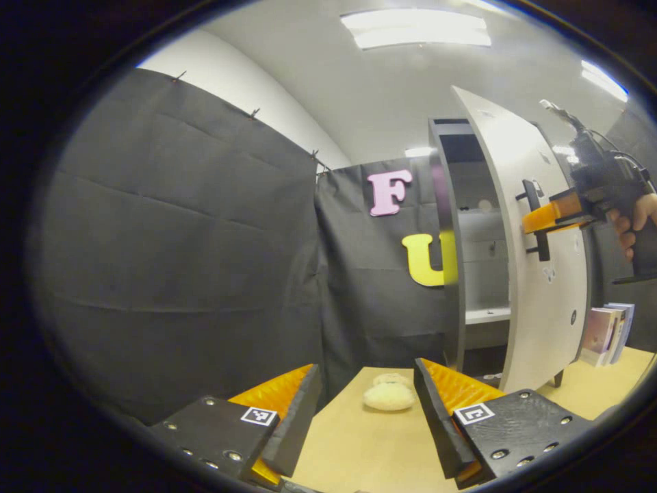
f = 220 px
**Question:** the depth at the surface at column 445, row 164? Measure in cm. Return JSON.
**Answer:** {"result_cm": 49.5}

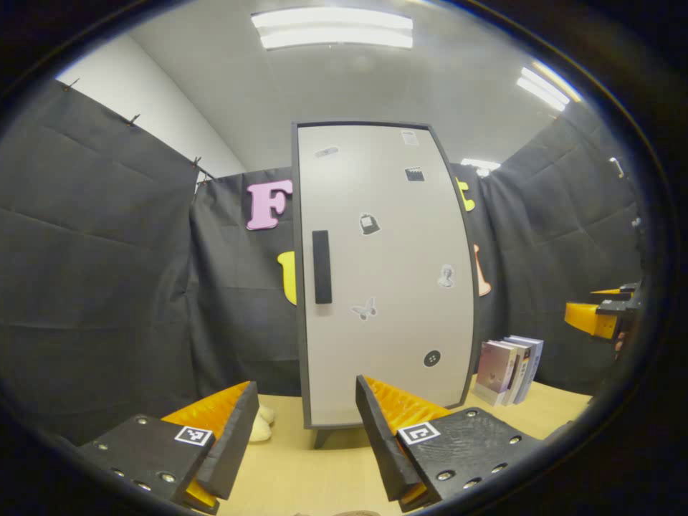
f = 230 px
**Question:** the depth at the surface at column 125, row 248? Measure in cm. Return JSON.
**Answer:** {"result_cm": 63.4}

